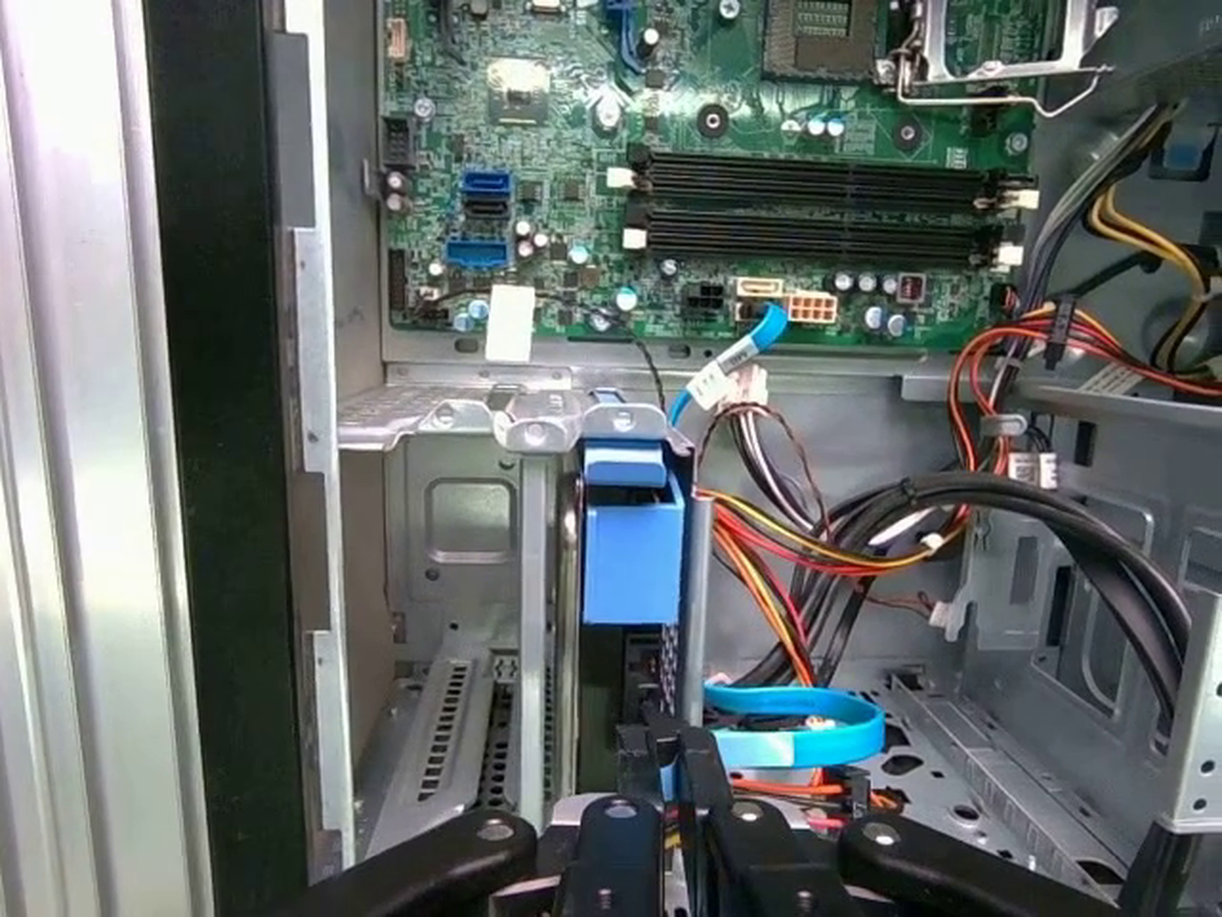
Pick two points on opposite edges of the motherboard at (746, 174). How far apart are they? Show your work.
True size ~ 24.3 cm
Edges: (380, 174), (1026, 174)
Apparent size = 1026 - 380 = 646 px
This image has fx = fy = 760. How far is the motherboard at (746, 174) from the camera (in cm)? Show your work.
Distance = focal length * true size / apparent size = 760 * 24.3 / 646 = 28.6 cm
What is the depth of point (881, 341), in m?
0.307
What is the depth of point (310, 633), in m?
0.150
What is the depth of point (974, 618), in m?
0.286
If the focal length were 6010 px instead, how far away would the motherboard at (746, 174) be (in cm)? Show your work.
Distance = focal length * true size / apparent size = 6010 * 24.3 / 646 = 226.1 cm
